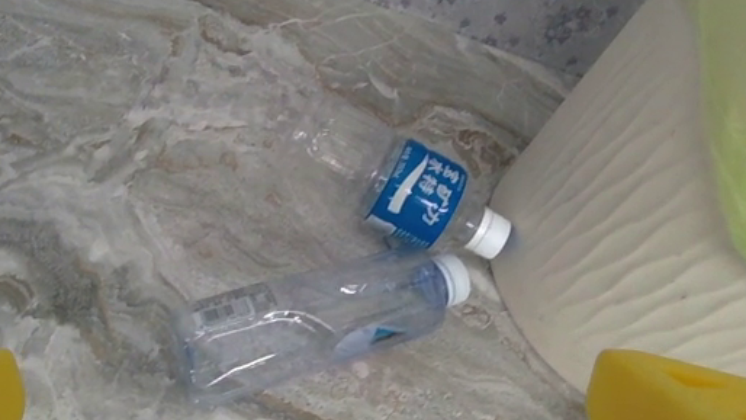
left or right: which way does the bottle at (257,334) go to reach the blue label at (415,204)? right
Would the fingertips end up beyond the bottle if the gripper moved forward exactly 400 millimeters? Yes.
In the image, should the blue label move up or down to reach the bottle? down
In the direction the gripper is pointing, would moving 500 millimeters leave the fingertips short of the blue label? No.
